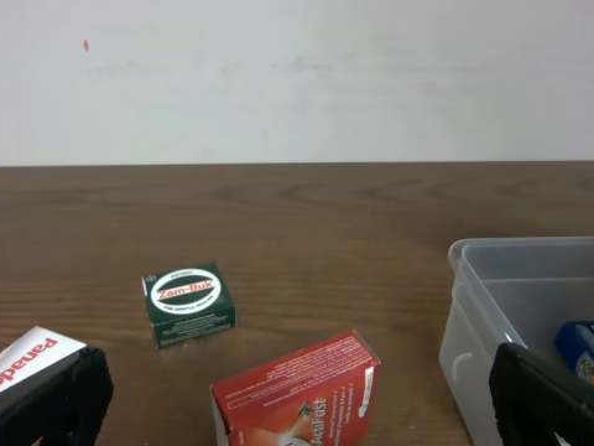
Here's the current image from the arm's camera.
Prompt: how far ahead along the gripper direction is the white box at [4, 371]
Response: 11.7 cm more.

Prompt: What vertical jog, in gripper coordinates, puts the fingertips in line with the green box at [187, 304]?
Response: It's 12.2 cm down in the gripper's frame.

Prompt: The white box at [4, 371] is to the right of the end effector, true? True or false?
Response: false

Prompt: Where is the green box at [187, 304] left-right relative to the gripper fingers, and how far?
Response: My estimate is 8.1 cm left.

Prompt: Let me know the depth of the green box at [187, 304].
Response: Maybe 31.3 cm.

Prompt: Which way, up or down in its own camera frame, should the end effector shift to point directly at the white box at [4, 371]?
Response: The gripper should go down.

